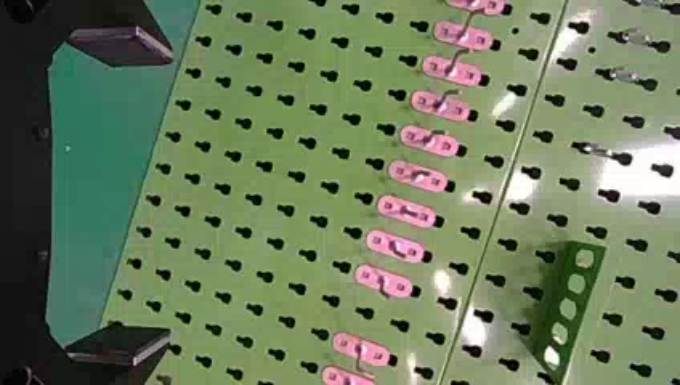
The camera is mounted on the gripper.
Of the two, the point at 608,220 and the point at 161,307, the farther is the point at 161,307.
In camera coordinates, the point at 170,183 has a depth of 0.548 m.
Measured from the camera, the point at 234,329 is 0.530 m away.
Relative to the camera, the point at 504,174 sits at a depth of 0.485 m.
